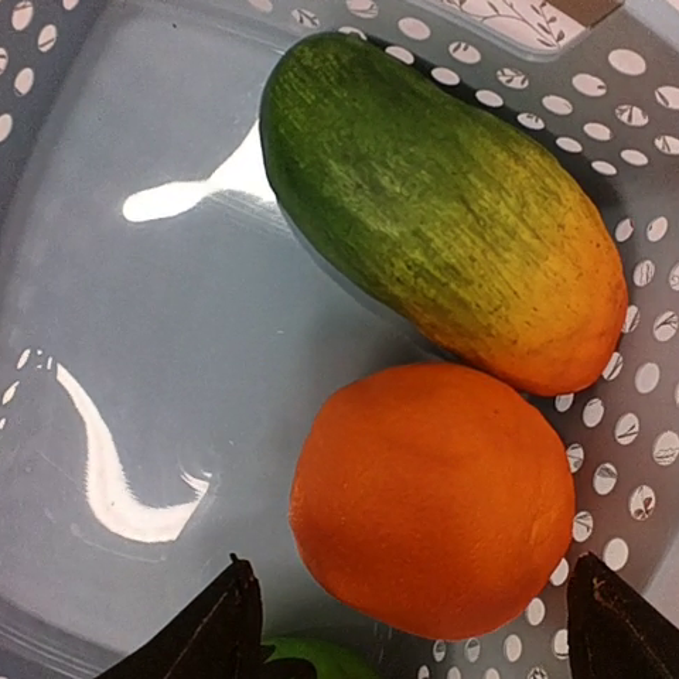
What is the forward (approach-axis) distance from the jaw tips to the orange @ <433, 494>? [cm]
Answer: 0.8
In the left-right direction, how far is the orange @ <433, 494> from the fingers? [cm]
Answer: 0.4 to the right
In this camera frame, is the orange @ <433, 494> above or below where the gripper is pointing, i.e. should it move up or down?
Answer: up
